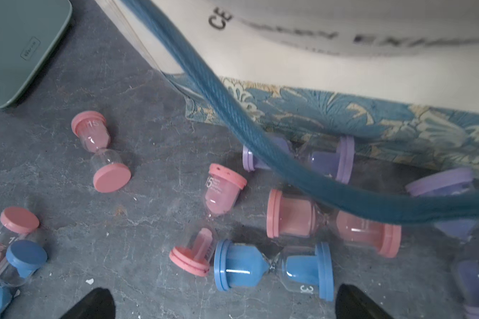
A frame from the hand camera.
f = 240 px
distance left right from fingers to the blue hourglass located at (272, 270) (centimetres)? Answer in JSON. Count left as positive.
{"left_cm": -4.6}
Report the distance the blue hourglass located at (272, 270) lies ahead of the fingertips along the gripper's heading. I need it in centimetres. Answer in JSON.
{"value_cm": 10.5}
